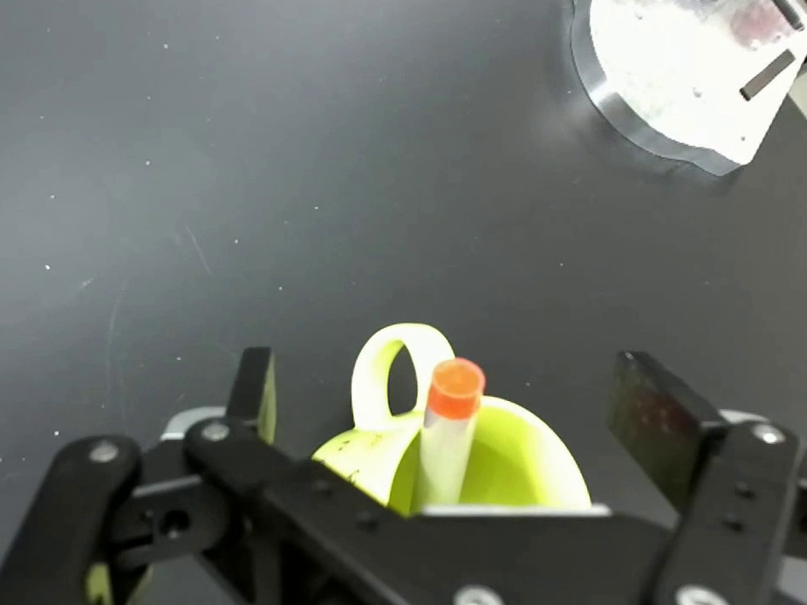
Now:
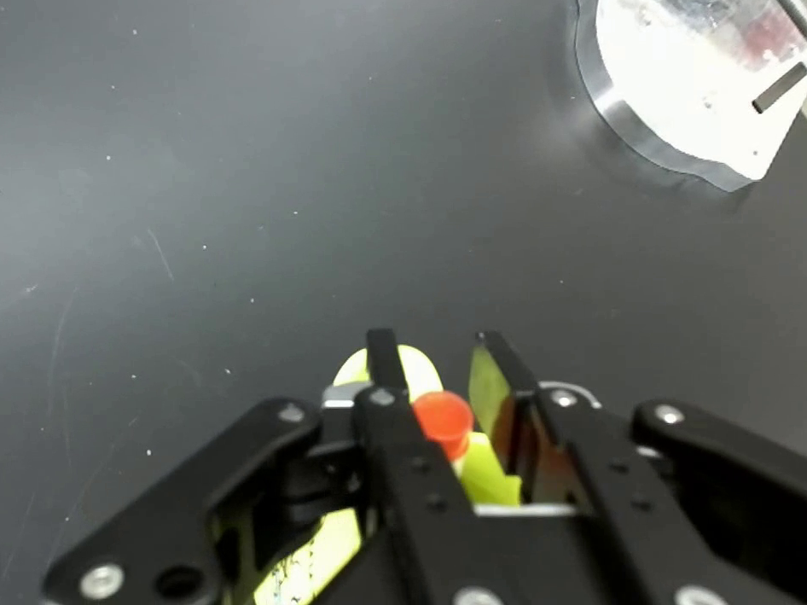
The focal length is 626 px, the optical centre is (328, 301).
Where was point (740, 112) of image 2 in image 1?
[728, 100]
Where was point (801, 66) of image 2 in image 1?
[788, 53]
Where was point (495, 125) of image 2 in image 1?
[496, 120]
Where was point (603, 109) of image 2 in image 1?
[598, 102]
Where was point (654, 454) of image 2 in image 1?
on the gripper
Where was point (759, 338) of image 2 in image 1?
[748, 313]
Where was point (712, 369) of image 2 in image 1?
[704, 343]
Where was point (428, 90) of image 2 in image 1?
[434, 90]
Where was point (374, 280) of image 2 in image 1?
[389, 267]
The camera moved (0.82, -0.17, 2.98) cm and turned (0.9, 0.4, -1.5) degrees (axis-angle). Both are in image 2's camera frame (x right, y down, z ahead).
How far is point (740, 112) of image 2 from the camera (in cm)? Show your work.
In image 1: (728, 100)
Lens distortion: small
With the camera's turn undone = (728, 100) rotated by (-0.9, -0.4, 1.5) degrees = (725, 122)
Disparity in x = 725 − 740 = -15 px
Pixels from centre = 725 − 328 = 397 px
Depth = (focal length × move right − pixels from centre × move ahead) / disparity = (626 × 0.82 − 397 × 2.98) / (-15) = (513.32 − 1183.06) / (-15) = -669.74 / (-15) = 44.6 cm
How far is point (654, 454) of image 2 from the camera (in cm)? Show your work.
In image 1: it moves with the camera, so can't triangulate
Depth ≈ 11.7 cm
